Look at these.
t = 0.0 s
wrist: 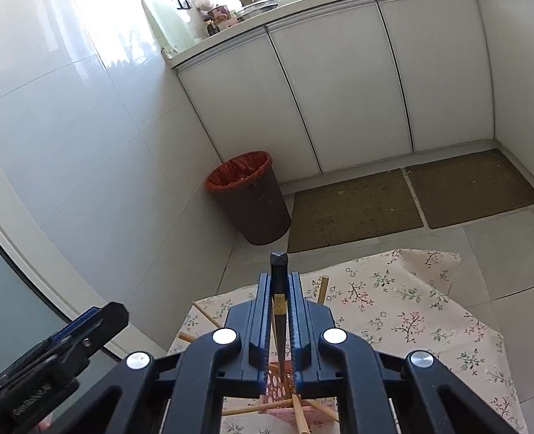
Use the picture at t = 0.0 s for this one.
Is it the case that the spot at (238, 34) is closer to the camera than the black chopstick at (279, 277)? no
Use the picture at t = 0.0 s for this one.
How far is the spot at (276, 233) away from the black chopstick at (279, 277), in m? around 0.994 m
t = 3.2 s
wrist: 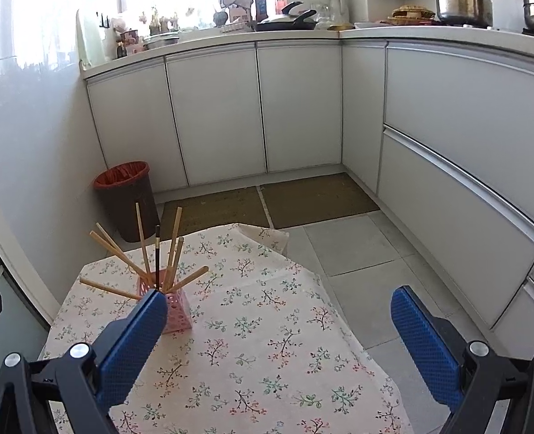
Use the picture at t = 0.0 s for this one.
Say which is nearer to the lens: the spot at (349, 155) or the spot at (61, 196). the spot at (61, 196)
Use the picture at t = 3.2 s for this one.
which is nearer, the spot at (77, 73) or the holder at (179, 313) the holder at (179, 313)
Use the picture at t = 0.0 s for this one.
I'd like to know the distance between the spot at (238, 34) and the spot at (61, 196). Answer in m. around 0.792 m
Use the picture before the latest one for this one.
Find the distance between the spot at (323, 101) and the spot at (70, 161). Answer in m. around 0.864 m
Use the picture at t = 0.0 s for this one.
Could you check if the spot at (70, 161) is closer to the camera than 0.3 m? no
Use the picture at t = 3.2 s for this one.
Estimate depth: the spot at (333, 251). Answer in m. around 1.026 m
